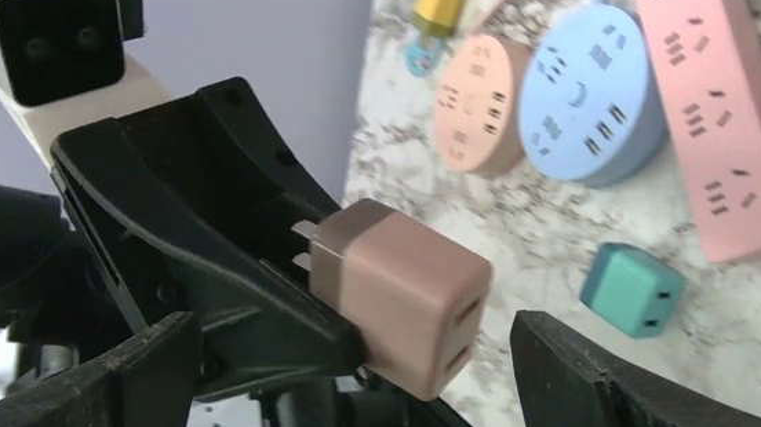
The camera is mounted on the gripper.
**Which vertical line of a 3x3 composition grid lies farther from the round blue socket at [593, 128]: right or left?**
Left

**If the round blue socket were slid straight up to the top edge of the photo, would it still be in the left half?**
No

